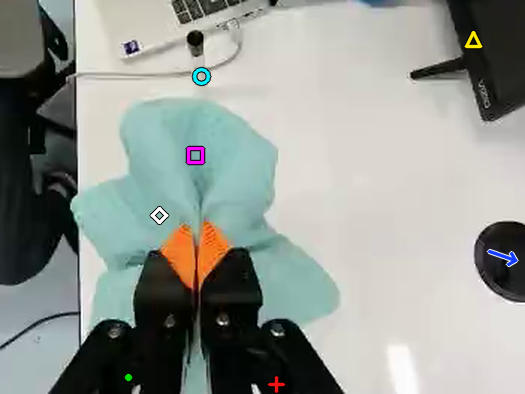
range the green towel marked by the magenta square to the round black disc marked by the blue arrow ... 411 millimeters
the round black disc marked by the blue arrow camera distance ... 472 millimeters
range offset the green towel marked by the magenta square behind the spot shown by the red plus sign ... 118 millimeters
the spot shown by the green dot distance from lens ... 122 millimeters
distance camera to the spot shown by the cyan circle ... 419 millimeters
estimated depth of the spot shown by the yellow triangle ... 452 millimeters
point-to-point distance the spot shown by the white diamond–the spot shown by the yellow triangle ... 424 millimeters
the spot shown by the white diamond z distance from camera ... 235 millimeters
